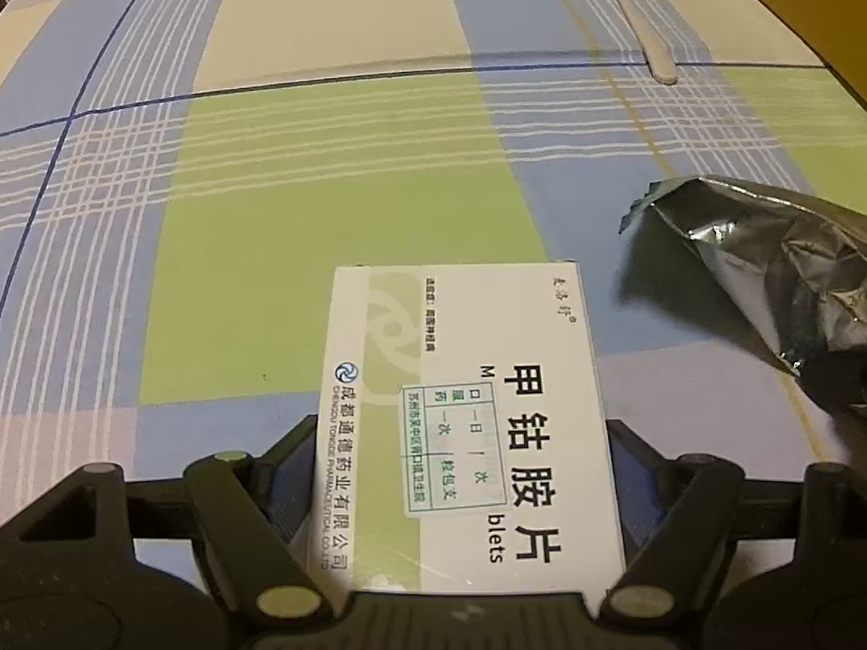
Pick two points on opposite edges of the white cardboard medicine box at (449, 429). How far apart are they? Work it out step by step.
Physical size ~ 6.8 cm
Edges: (319, 423), (606, 438)
Apparent size = sqrt((606 - 319)**2 + (438 - 423)**2) = 287 px
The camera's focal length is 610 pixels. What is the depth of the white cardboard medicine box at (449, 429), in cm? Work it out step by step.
Distance = focal length * physical size / apparent size = 610 * 6.8 / 287 = 14.5 cm
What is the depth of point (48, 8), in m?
0.338
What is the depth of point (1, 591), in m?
0.048
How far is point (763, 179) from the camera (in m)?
0.259
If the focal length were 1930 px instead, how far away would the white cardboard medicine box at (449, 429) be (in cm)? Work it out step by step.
Distance = focal length * physical size / apparent size = 1930 * 6.8 / 287 = 45.7 cm
